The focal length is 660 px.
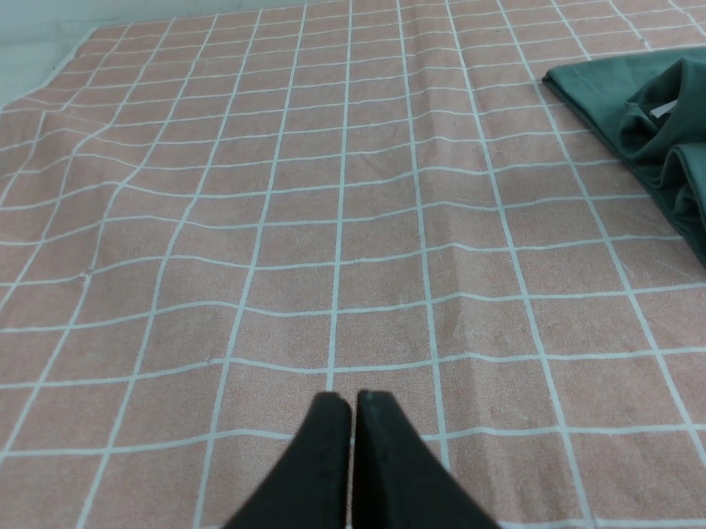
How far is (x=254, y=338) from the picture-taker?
1.043ft

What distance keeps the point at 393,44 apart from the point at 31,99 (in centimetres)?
31.4

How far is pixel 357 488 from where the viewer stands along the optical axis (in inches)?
4.26

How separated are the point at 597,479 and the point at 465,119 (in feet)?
0.948

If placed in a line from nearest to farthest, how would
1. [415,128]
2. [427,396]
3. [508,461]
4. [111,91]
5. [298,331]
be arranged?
1. [508,461]
2. [427,396]
3. [298,331]
4. [415,128]
5. [111,91]

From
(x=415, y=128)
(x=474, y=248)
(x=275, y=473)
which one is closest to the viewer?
(x=275, y=473)

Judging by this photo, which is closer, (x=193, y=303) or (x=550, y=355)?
(x=550, y=355)

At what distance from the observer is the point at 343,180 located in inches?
16.83

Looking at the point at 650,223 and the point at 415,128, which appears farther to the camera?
the point at 415,128

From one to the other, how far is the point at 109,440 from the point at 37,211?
0.214 metres

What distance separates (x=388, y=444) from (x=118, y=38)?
694 mm

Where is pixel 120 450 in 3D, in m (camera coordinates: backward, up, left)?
(-0.279, -0.079, 0.098)

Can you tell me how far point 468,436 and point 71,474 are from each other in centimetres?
16.3

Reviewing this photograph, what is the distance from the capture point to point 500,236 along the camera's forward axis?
1.199ft

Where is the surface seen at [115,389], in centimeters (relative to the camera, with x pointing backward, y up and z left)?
(-30.4, -5.8, 10.9)

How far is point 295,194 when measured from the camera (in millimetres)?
420

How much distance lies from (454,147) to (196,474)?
27.2 centimetres

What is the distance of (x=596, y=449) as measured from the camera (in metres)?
0.255

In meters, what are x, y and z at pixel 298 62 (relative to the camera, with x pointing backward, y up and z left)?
(-0.589, 0.179, 0.048)

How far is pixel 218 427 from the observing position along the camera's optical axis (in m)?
0.279

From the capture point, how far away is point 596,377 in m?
0.282

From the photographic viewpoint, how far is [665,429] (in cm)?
25.9

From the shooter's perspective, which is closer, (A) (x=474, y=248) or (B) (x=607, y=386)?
(B) (x=607, y=386)
